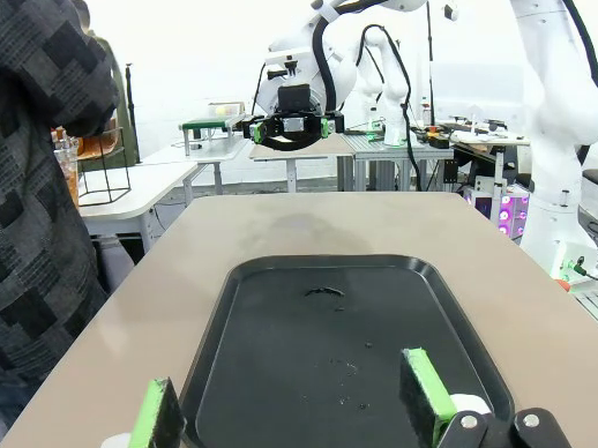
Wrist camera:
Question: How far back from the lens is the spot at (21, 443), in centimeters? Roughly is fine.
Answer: Depth: 25 centimeters.

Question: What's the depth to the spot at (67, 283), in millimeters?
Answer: Depth: 477 millimeters.

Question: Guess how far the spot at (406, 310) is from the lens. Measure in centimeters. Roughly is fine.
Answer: 45 centimeters.

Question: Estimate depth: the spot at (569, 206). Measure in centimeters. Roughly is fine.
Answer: 69 centimeters, roughly.

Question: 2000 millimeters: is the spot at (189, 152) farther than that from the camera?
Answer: yes

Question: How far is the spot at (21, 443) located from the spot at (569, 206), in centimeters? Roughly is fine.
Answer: Roughly 89 centimeters.

